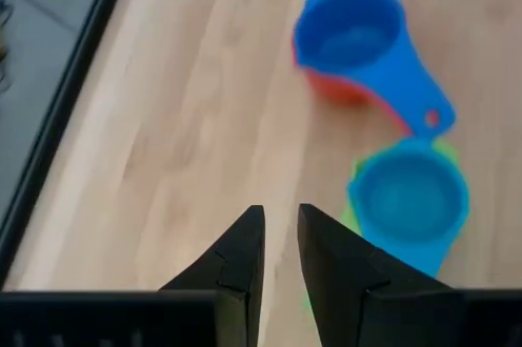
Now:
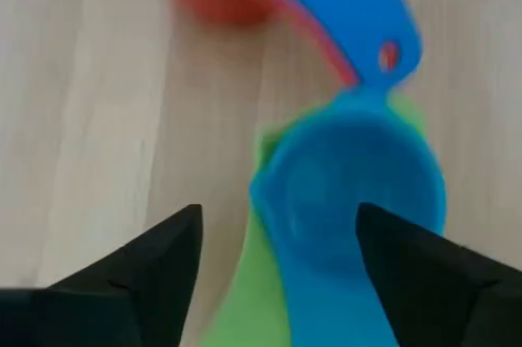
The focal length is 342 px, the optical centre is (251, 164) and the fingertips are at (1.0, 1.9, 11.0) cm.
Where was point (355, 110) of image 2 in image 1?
[409, 149]
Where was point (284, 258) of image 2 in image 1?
[367, 227]
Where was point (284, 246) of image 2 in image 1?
[367, 221]
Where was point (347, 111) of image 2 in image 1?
[405, 150]
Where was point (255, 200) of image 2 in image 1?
[348, 196]
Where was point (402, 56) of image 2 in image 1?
[441, 117]
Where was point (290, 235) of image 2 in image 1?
[372, 216]
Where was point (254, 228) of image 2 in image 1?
[349, 212]
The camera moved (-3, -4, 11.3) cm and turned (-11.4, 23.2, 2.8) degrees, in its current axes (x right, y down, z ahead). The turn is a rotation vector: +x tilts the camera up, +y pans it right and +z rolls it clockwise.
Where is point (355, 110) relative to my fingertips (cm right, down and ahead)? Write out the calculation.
Same point in image 1: (409, 149)
Lens distortion: small
With the camera's turn undone = (409, 149) rotated by (11.4, -23.2, -2.8) degrees = (260, 79)
Shift in x = 260 − 355 = -95 px
Pixels from centre = 260 − 251 = 9 px
Depth = (focal length × move right − pixels from centre × move ahead) ÷ shift = (342 × (-3) − 9 × 11.3) ÷ (-95) = (-1026 − 101.7) ÷ (-95) = -1127.7 ÷ (-95) = 11.9 cm
Right of the camera = (x − centre x) × depth ÷ focal length = (355 − 251) × 11.9 ÷ 342 = 3.6 cm
Down from the camera = (y − centre y) × depth ÷ focal length = (110 − 164) × 11.9 ÷ 342 = -1.9 cm
Offset = (right, down, depth) − fingertips = (3.6, -1.9, 11.9) − (1.0, 1.9, 11.0) = (2.6, -3.8, 0.9) cm
Between the fingers? no
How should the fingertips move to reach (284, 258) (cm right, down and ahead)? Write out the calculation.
Same point in image 1: (367, 227)
Lens distortion: small
With the camera's turn undone = (367, 227) rotated by (11.4, -23.2, -2.8) degrees = (224, 154)
Shift in y = 154 − 258 = -104 px
Pixels from centre = 154 − 164 = -10 px
Depth = (focal length × move down − pixels from centre × move ahead) ÷ shift = (342 × (-4) − (-10) × 11.3) ÷ (-104) = (-1368 − (-113)) ÷ (-104) = -1255 ÷ (-104) = 12.1 cm
Right of the camera = (x − centre x) × depth ÷ focal length = (284 − 251) × 12.1 ÷ 342 = 1.2 cm
Down from the camera = (y − centre y) × depth ÷ focal length = (258 − 164) × 12.1 ÷ 342 = 3.3 cm
Offset = (right, down, depth) − fingertips = (1.2, 3.3, 12.1) − (1.0, 1.9, 11.0) = (0.2, 1.4, 1.1) cm
Between the fingers? maybe
